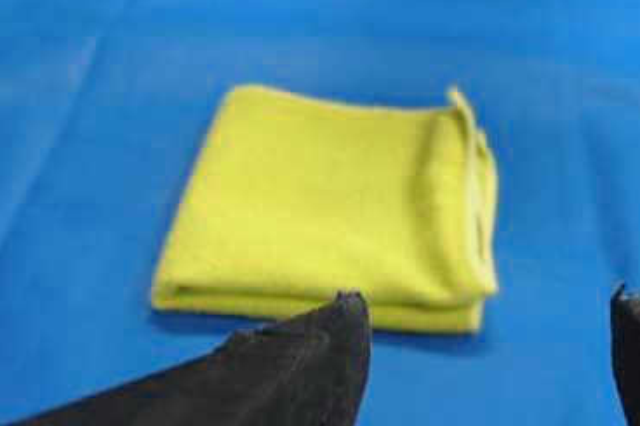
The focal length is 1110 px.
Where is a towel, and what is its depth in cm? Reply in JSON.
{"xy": [338, 206], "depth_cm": 51.9}
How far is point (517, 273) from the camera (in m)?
0.515
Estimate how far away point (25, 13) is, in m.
0.648
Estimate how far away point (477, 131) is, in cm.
57.2
